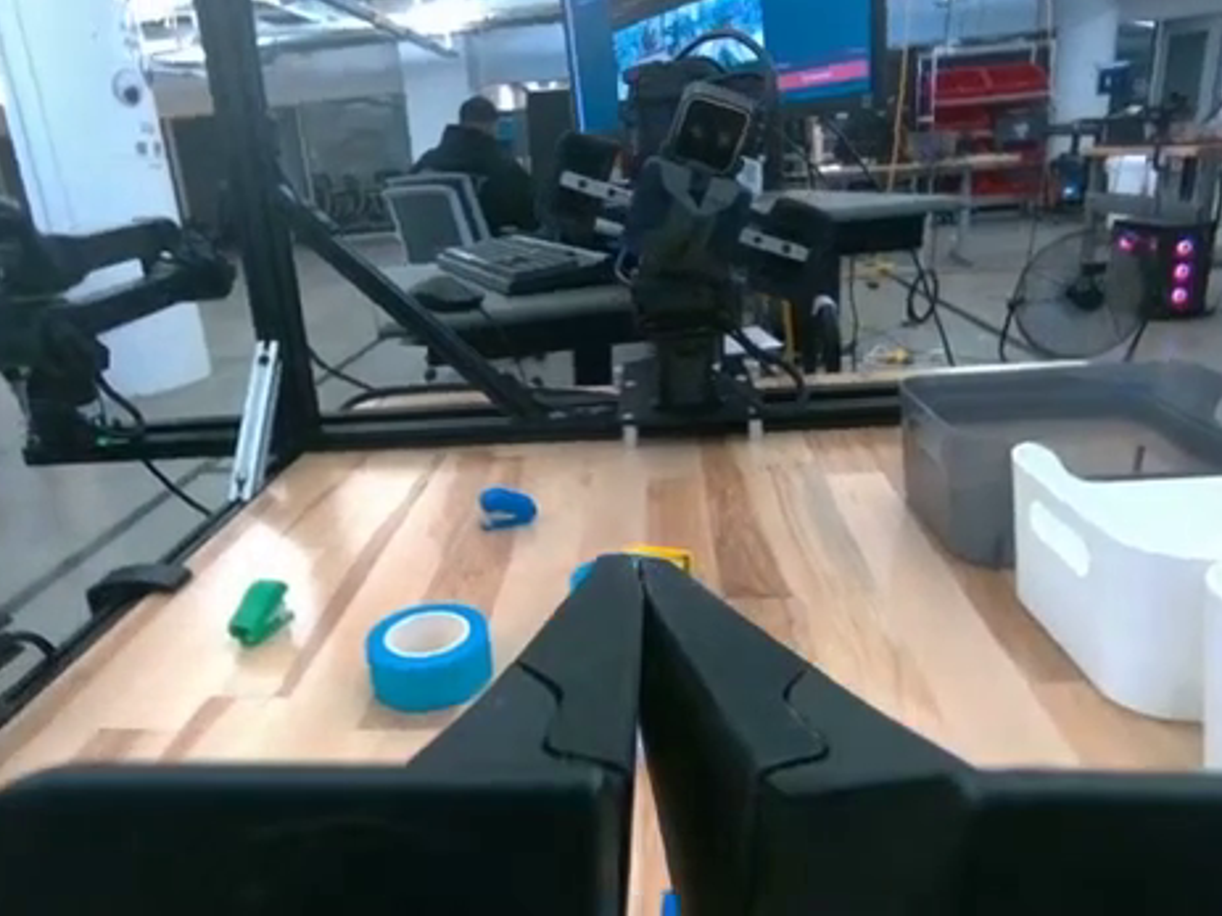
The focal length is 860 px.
In reality, the tape near (428, 642) is 5.9cm wide.
